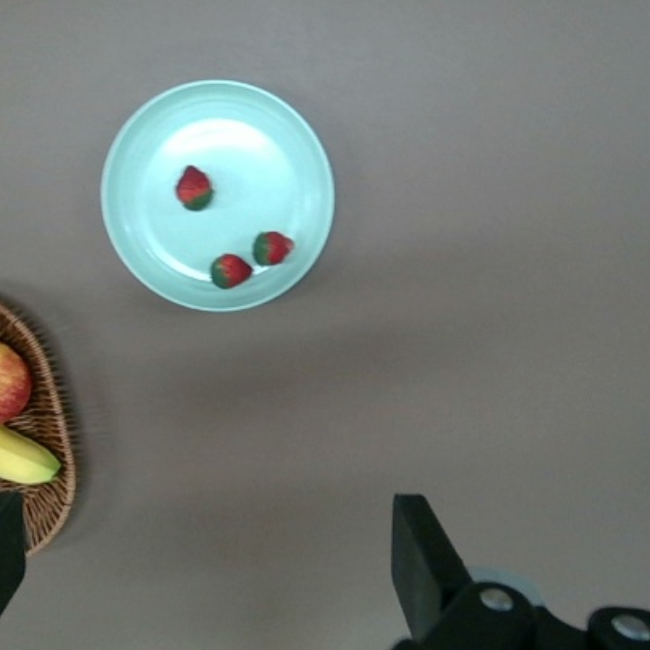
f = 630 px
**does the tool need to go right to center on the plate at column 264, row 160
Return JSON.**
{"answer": true}

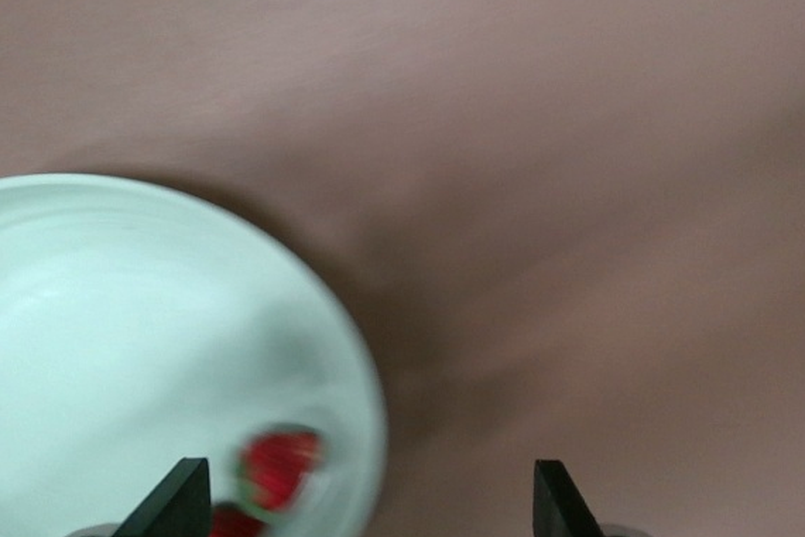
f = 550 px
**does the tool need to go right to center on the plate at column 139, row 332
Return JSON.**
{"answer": false}

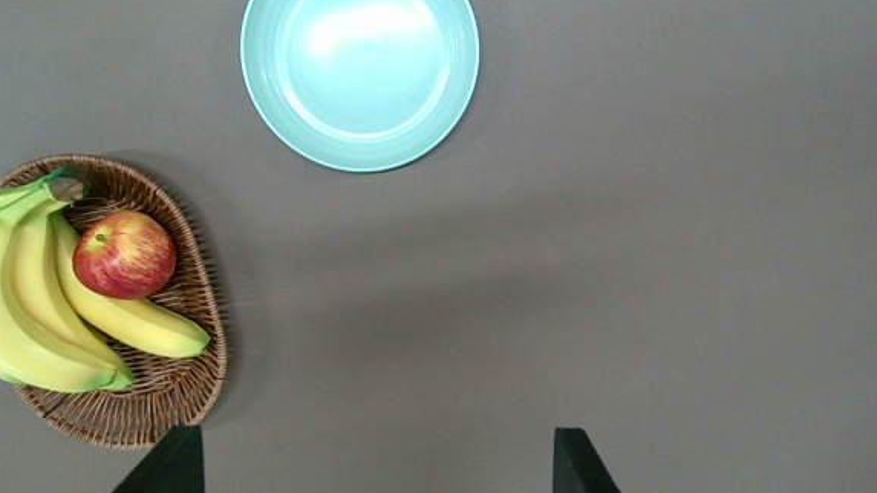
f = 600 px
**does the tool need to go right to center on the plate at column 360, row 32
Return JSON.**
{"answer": false}

